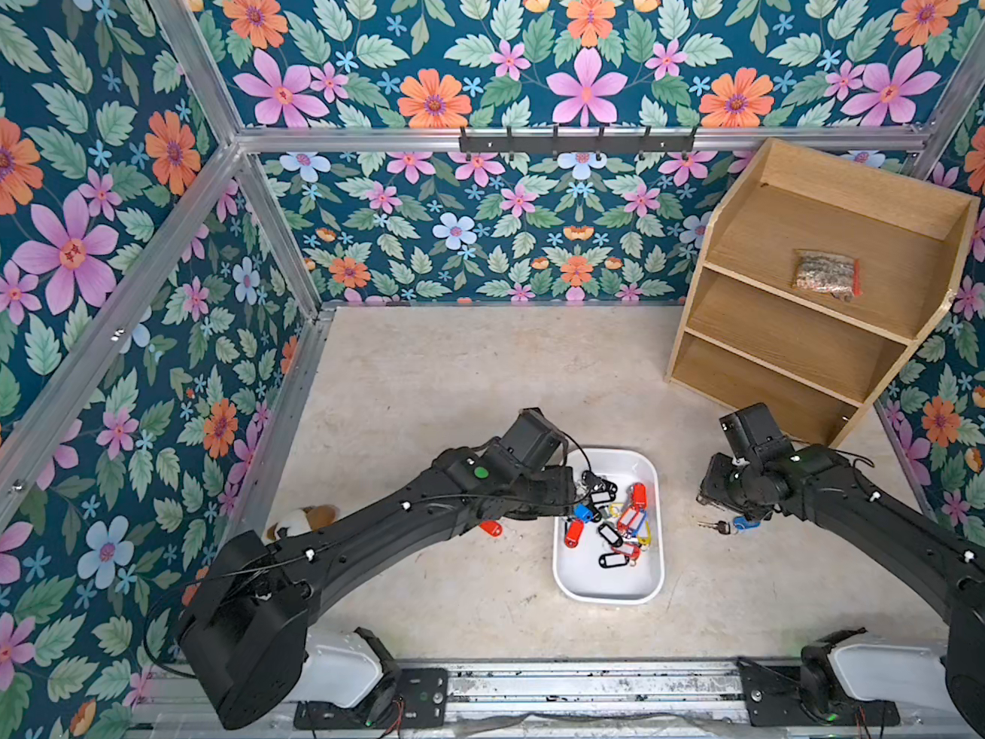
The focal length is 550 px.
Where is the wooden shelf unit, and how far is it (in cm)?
(819, 278), 79.9 cm
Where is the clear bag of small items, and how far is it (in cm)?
(838, 275), 79.1 cm
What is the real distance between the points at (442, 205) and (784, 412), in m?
0.761
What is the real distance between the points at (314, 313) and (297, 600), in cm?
94.0
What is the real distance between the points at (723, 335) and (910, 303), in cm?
27.2
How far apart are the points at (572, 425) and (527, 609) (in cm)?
33.1
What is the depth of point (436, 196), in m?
1.056
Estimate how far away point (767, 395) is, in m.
1.057
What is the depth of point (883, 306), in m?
0.784
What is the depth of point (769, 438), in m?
0.691
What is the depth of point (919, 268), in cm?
84.6
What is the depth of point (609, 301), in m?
1.261
